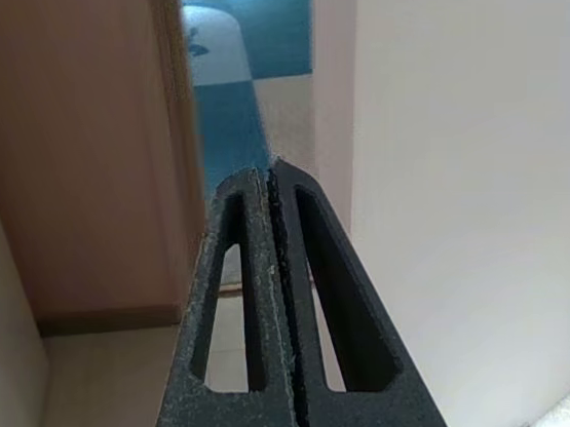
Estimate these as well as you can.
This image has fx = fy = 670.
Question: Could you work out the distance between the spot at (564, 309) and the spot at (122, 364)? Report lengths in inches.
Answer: 27

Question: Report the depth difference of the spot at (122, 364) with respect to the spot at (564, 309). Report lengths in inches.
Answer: 10

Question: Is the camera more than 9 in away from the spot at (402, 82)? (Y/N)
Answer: Y

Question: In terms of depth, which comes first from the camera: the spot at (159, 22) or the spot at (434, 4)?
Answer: spot at (434, 4)

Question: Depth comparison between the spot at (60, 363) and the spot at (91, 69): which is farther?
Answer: spot at (60, 363)

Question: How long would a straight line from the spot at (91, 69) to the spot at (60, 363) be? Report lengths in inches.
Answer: 20

